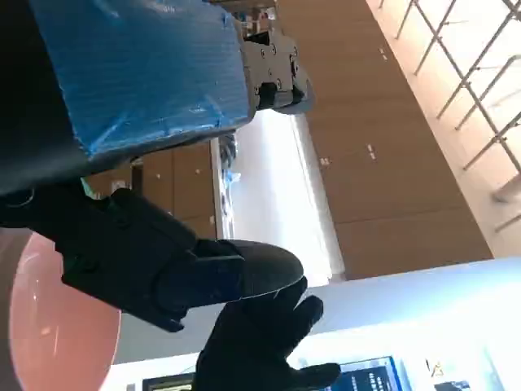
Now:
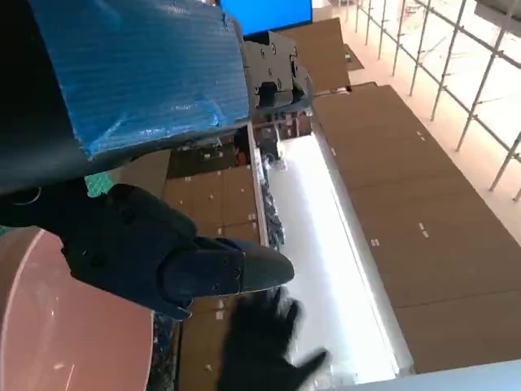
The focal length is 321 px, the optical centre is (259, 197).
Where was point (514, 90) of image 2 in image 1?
[481, 12]
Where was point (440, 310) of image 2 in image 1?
[375, 226]
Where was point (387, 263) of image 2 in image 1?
[334, 182]
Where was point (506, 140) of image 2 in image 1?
[462, 68]
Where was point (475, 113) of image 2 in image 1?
[439, 35]
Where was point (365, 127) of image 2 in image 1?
[329, 39]
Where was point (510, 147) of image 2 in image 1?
[464, 74]
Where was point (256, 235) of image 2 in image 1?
[208, 148]
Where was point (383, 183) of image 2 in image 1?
[340, 102]
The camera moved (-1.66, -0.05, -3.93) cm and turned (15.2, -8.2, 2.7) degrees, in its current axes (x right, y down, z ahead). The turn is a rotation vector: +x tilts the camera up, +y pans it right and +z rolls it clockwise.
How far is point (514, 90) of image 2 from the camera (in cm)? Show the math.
Match in image 1: (481, 12)
Lens distortion: small
With the camera's turn undone = (481, 12) rotated by (-15.2, 8.2, -2.7) degrees = (517, 88)
Parallax in x = 517 - 514 = 3 px, too small to triangulate
Estimated depth: about 264.9 cm
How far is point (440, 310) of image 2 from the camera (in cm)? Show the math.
Match in image 1: (375, 226)
Lens distortion: small
With the camera's turn undone = (375, 226) rotated by (-15.2, 8.2, -2.7) degrees = (443, 314)
Parallax in y = 314 - 310 = 4 px, too small to triangulate
Estimated depth: about 154.5 cm
